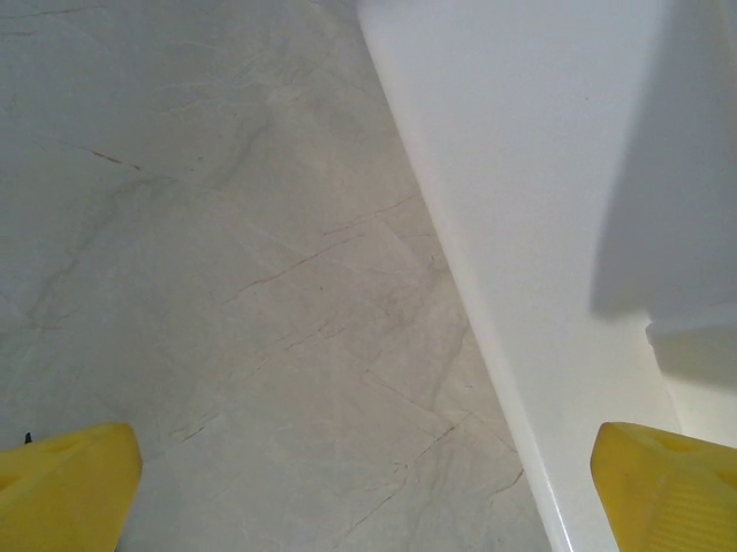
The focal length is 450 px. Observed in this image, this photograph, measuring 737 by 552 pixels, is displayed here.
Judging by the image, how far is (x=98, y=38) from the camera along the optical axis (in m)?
0.178

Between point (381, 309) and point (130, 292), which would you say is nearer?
point (130, 292)

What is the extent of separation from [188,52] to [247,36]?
2.8 cm

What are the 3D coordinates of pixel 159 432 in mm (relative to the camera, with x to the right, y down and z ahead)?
(-80, 61, 177)

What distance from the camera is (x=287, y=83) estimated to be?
208 mm

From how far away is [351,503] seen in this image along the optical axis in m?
0.208

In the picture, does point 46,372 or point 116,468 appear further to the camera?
point 46,372

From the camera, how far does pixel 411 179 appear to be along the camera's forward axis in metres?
0.230

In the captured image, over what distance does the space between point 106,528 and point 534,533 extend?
24.1 cm

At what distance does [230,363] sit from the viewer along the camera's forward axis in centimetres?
19.0

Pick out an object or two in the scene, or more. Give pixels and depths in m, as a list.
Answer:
- bare worktop [232, 289]: 0.192 m

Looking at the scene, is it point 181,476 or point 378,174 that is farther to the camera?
point 378,174

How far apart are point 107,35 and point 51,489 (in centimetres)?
17.9

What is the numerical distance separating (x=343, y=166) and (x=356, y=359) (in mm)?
92

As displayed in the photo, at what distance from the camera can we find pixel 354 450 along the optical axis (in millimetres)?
210

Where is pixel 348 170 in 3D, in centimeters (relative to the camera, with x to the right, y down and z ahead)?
(-0.6, -5.1, 21.7)

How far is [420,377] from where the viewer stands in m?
0.226

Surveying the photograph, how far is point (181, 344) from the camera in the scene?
183 millimetres
